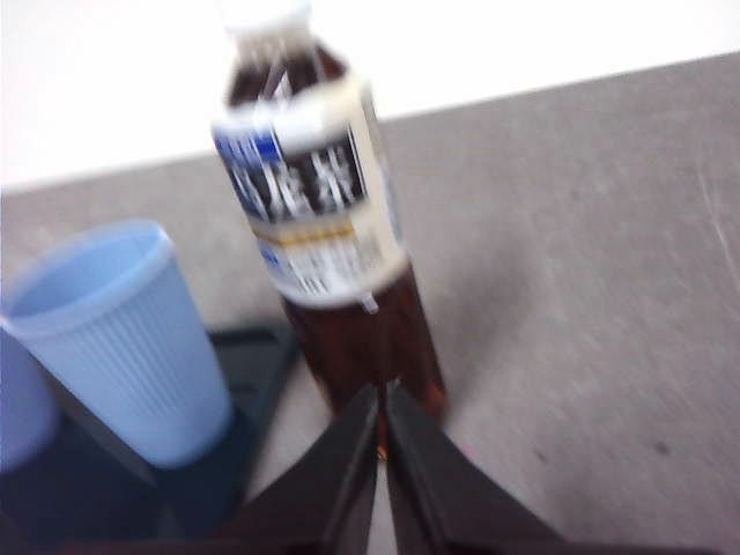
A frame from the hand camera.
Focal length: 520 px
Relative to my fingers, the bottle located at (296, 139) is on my left.
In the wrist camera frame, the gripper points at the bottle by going up.
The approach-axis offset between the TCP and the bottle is 8.2 cm.
